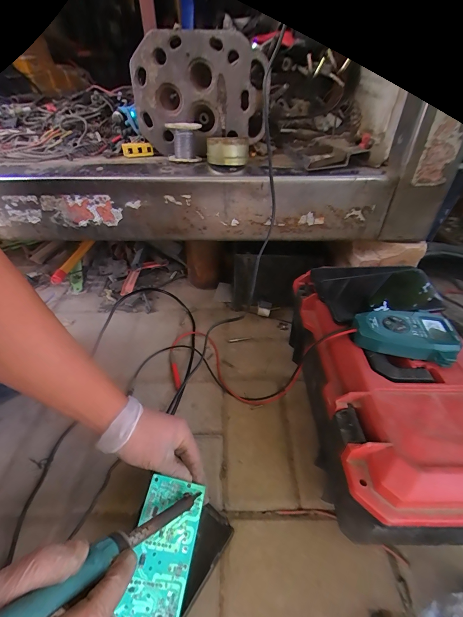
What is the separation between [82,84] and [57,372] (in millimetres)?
1315

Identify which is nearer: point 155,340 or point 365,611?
point 365,611

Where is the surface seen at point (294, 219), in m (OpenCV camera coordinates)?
(0.100, -0.142, 0.457)

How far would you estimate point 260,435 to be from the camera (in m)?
0.441

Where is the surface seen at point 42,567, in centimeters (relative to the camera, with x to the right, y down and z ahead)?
(-12.1, 16.6, 18.4)

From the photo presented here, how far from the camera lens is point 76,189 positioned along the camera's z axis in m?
0.435

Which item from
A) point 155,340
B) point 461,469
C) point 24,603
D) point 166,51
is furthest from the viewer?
point 155,340

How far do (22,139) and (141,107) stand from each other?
27.8 cm

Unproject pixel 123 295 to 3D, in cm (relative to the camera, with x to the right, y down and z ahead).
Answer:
(-26.0, -3.2, 69.0)

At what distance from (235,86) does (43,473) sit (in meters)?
0.621

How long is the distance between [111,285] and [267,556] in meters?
0.637

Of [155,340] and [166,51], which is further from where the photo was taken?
[155,340]

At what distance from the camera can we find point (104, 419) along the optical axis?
0.301 metres

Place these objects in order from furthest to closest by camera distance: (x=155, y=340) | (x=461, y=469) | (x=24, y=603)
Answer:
1. (x=155, y=340)
2. (x=461, y=469)
3. (x=24, y=603)

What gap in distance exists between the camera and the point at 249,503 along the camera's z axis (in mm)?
374

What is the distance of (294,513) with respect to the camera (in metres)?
0.367

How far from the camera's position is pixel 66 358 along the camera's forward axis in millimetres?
282

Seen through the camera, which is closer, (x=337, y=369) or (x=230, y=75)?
(x=337, y=369)

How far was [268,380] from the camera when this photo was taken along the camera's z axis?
51.2 cm

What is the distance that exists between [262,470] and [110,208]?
45.2cm

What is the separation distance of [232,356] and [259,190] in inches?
11.96

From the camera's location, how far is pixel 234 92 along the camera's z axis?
433 millimetres

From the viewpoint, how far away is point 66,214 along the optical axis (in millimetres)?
457
